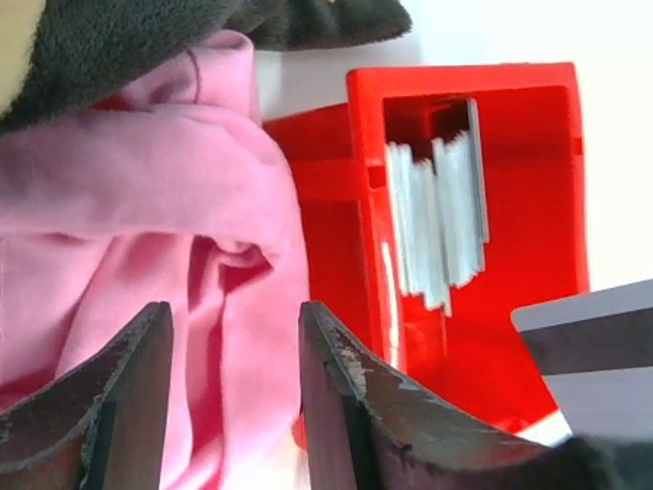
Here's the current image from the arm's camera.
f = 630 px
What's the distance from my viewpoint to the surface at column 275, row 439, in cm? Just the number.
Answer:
22.2
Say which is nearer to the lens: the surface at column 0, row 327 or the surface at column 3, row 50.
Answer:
surface at column 3, row 50
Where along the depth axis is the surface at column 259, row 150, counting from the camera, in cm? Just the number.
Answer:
20.2
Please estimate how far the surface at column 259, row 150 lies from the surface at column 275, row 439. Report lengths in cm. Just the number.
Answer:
10.1
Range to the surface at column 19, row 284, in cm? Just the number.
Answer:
17.4
